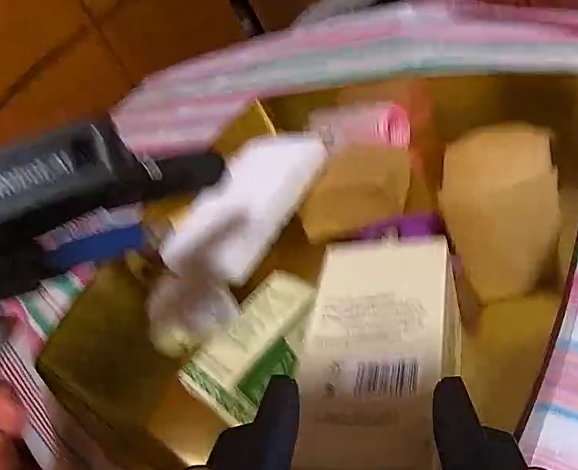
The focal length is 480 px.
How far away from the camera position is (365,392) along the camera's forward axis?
0.140m

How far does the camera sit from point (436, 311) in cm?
15.3

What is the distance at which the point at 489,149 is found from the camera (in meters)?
0.212

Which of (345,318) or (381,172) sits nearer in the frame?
(345,318)

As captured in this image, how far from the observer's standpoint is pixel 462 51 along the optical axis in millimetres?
388

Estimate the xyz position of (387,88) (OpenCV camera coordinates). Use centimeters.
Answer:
(6.5, -10.2, 31.3)

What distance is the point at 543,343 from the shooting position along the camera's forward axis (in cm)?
17.8

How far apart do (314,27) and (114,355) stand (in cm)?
49.3

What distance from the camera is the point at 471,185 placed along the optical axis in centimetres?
19.6

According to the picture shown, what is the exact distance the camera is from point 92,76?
2.948ft

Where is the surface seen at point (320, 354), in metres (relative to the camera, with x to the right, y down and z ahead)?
(0.010, 0.040, 0.158)

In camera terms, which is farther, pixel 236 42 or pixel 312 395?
pixel 236 42

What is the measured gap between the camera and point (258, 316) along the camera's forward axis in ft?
0.704

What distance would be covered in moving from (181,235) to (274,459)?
0.580 feet

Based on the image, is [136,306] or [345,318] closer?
[345,318]

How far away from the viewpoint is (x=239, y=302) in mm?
288

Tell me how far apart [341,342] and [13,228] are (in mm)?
110

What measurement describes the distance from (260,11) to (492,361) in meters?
1.263

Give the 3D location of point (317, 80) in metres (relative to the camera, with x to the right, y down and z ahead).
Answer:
(0.026, -0.162, 0.482)

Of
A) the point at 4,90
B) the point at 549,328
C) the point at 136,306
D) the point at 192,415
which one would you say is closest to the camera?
the point at 549,328

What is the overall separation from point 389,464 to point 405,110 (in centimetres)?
25.0

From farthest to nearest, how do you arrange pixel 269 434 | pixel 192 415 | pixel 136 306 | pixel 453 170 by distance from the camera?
1. pixel 136 306
2. pixel 192 415
3. pixel 453 170
4. pixel 269 434

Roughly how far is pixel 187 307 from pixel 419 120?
0.196 m
